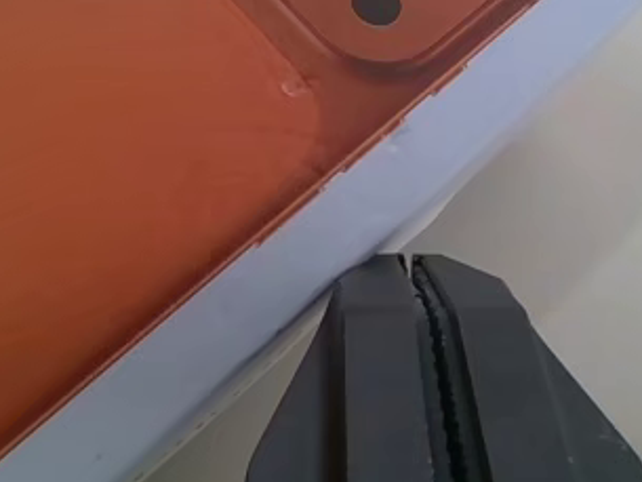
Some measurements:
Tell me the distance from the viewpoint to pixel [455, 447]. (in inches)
Looks like 2.6 inches.
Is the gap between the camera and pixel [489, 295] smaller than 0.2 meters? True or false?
True
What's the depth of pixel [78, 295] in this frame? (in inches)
3.5 inches from the camera.
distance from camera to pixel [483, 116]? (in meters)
About 0.103 meters.
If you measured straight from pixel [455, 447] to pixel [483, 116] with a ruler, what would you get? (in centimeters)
roughly 5.0 centimeters
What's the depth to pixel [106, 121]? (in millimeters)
Roughly 95 millimeters.
